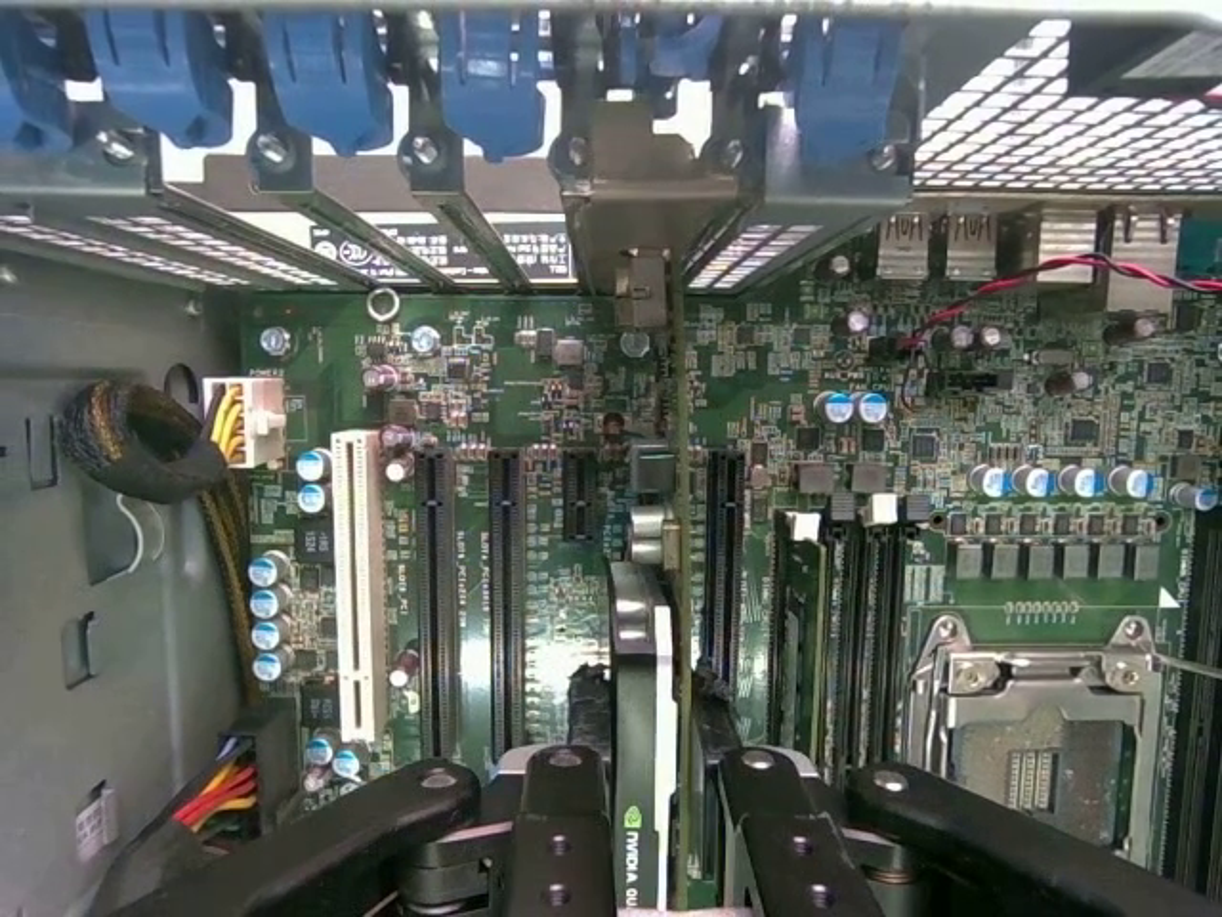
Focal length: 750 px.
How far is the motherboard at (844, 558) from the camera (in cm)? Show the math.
Physical size ≈ 27.4 cm
Edge pixels: (252, 520), (1192, 581)
Size in the image = √((1192 − 252)² + (581 − 520)²) = 942 px
Distance = focal length × physical size / size in the image = 750 × 27.4 / 942 = 21.8 cm
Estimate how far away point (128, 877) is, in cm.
16.2
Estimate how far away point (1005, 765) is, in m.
0.22
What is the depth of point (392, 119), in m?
0.09
